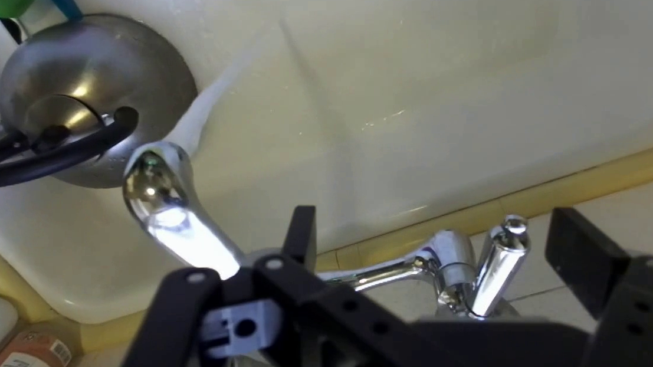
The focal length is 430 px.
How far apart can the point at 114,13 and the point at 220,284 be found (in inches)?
21.98

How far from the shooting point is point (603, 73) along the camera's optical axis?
1.603 feet

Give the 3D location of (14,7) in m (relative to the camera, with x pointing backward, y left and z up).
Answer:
(-0.517, 0.358, 0.203)

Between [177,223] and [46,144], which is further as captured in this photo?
[46,144]

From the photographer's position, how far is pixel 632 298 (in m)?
0.09

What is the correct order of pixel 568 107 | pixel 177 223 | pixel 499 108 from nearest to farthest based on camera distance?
pixel 177 223, pixel 568 107, pixel 499 108

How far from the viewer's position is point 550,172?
1.519 feet

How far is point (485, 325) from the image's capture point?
0.09 meters

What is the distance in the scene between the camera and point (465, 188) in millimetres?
491

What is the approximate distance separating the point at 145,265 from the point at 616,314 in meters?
0.59

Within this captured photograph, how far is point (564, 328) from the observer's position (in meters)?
0.09

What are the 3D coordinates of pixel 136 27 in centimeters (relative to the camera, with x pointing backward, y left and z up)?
(-54.9, 23.5, 19.4)

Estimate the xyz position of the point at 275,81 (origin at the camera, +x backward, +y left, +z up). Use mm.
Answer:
(-585, 68, 138)

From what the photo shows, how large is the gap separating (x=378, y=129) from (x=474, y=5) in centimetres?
19.9

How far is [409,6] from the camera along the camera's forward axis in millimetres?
526

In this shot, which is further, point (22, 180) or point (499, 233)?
point (22, 180)

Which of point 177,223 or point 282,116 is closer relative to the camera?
point 177,223

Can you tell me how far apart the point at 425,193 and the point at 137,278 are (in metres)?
0.38

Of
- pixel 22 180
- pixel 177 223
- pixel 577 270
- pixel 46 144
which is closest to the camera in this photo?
pixel 577 270

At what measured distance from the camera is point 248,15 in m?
0.55

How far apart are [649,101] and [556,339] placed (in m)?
0.48

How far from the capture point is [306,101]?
596 millimetres

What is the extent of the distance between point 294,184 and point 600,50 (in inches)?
17.03
